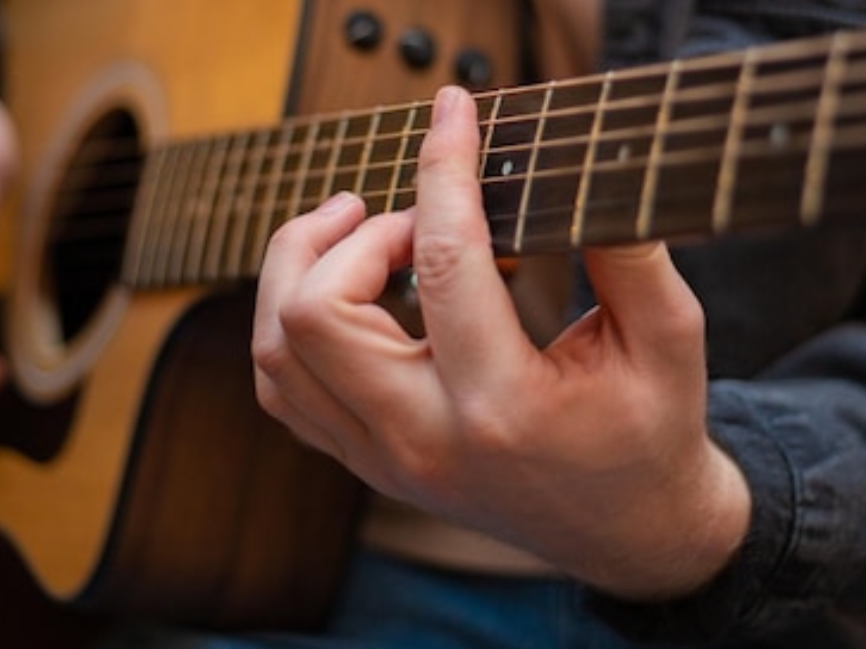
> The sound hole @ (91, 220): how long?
98 millimeters
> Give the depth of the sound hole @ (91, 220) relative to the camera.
1099 millimeters
